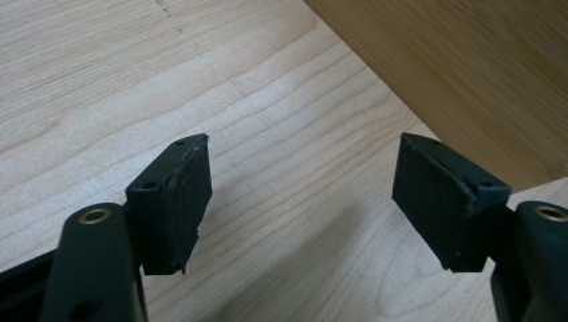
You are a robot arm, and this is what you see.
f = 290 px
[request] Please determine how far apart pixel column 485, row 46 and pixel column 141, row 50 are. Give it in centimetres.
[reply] 13.7 cm.
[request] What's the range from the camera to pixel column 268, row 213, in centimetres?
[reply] 11.0 cm.
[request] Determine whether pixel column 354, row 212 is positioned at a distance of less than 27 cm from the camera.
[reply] Yep.
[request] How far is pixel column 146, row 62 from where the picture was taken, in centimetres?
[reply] 12.9 cm.
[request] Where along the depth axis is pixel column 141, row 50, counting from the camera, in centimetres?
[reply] 13.1 cm.
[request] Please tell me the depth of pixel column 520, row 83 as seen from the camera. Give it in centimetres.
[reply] 9.5 cm.
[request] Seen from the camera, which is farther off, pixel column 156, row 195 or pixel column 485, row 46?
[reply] Pixel column 485, row 46.
